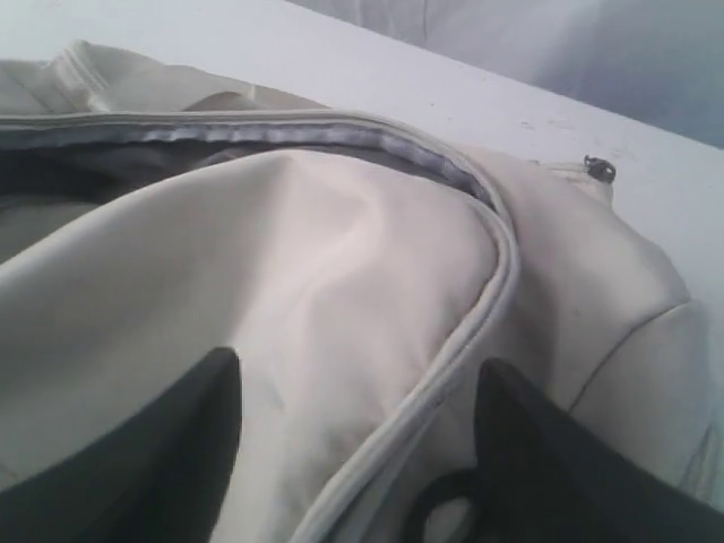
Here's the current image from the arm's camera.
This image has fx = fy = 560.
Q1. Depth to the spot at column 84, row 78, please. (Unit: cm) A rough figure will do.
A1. 30 cm

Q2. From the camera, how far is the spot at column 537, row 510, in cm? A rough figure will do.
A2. 8 cm

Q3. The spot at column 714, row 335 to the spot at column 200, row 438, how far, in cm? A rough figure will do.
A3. 35 cm

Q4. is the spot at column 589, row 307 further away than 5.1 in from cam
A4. Yes

